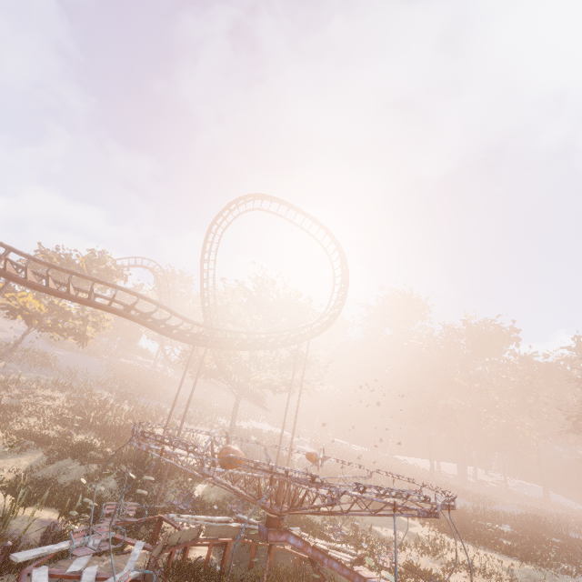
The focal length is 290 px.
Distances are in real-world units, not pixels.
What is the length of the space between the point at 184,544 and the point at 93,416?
77.4 feet

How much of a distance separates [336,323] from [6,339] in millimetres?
57314

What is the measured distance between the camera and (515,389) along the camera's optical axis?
56.8 metres

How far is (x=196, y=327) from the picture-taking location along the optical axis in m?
32.0

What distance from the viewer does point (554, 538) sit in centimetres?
2753

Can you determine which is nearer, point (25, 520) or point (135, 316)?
point (25, 520)

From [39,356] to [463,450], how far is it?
255 ft

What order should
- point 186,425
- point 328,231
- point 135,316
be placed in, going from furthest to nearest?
point 186,425, point 328,231, point 135,316

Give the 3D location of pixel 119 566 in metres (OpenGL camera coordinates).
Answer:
(-5.49, -8.82, -9.33)

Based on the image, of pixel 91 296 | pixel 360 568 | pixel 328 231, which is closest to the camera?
pixel 360 568

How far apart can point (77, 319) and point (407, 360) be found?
5923 centimetres

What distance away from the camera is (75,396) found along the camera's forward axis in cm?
3303

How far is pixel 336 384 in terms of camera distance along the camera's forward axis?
63094 millimetres

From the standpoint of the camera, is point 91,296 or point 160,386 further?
point 160,386

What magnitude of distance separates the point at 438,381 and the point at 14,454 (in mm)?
64040

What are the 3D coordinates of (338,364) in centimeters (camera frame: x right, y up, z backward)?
(1015, -1557, -6188)

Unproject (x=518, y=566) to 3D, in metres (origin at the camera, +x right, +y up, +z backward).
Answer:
(12.23, -14.82, -15.62)

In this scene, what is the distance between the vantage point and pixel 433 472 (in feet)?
178

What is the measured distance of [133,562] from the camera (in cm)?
798

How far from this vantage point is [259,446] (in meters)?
38.5

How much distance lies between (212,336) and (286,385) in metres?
16.1

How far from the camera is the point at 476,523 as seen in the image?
25797 millimetres

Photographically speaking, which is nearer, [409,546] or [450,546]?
[409,546]
